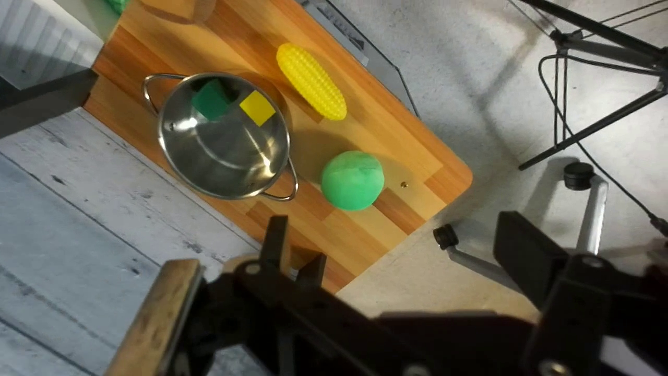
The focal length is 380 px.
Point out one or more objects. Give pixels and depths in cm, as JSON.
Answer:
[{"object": "bright green rounded plush toy", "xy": [353, 180], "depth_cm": 36.9}, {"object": "shiny round metal pot", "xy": [219, 156], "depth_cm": 43.3}]

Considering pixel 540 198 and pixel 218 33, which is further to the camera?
pixel 540 198

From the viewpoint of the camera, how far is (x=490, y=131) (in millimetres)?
1054

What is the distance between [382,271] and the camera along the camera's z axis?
1343 mm

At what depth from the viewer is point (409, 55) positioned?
3.248 ft

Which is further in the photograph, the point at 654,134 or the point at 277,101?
the point at 654,134

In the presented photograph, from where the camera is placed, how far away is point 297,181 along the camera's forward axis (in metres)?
0.435

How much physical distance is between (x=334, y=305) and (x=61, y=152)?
0.417m

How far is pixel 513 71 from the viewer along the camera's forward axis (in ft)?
3.196

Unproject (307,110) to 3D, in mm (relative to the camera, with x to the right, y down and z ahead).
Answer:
(-29, -83, 407)

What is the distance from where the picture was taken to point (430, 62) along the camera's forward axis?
0.991m

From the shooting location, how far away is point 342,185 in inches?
14.69

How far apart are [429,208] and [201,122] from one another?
0.895 feet

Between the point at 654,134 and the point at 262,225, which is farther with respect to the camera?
the point at 654,134

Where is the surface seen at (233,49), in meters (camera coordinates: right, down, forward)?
(-0.103, -0.142, 0.389)

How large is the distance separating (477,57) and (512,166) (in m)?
0.328

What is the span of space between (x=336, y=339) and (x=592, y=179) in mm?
1197

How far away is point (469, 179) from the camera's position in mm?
421
